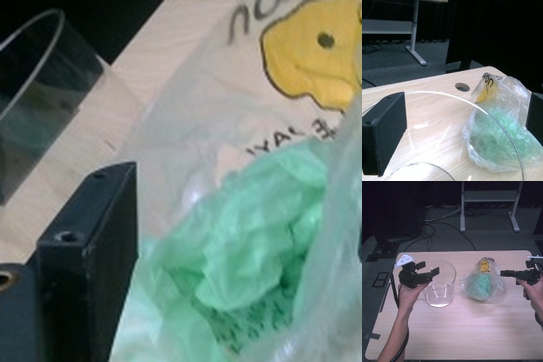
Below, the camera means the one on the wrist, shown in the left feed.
Input: between the spot at pixel (7, 299) and the bag seen at (255, 226) which is further from camera
Output: The bag seen at (255, 226)
Input: between the spot at pixel (70, 171) and the spot at pixel (74, 321) which is further from camera
Output: The spot at pixel (70, 171)
Input: between the spot at pixel (99, 62) and the spot at pixel (11, 142) which is further from camera
Output: The spot at pixel (99, 62)
Input: between the spot at pixel (304, 160) and the spot at pixel (11, 117) which is further from camera
Output: The spot at pixel (11, 117)
